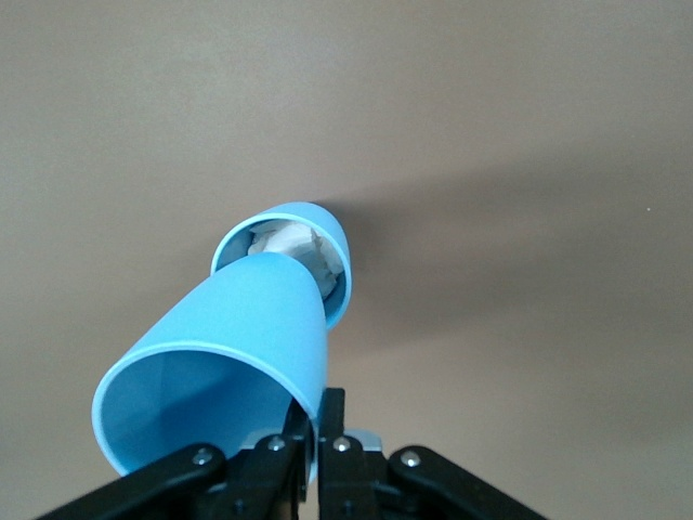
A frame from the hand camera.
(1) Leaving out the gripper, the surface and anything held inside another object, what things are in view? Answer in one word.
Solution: Cups
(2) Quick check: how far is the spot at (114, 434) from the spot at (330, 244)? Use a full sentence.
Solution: The actual distance between the spot at (114, 434) and the spot at (330, 244) is close to 16.0 centimeters.
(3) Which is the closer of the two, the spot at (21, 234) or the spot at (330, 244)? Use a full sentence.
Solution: Checking the spot at (21, 234) against the spot at (330, 244), the one with less depth is the spot at (330, 244).
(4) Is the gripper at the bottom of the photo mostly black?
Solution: Yes, the gripper is mostly black.
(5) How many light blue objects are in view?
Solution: There are two light blue objects in view.
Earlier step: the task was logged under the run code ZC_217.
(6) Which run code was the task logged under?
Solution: Run code ZC_217
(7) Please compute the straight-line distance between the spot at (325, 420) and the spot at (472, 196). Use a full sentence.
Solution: The distance of the spot at (325, 420) from the spot at (472, 196) is about 23.2 centimeters.
